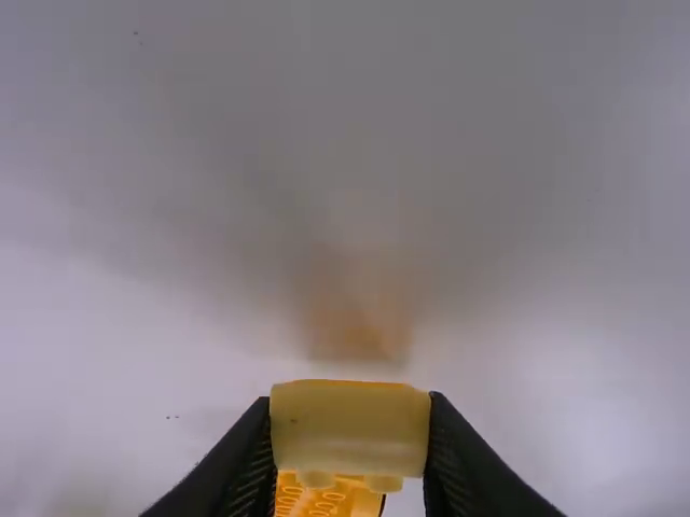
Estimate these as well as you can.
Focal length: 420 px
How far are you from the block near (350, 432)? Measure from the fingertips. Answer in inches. 0.6 in
